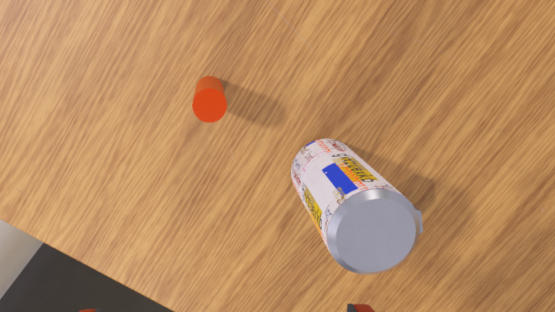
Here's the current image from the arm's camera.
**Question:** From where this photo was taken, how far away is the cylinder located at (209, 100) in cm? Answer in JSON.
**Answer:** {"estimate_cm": 30.1}

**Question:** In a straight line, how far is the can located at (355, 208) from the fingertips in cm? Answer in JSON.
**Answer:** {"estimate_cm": 14.1}

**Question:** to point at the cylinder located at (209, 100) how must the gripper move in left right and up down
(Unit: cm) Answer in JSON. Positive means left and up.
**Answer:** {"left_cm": 0.8, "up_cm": 4.3}

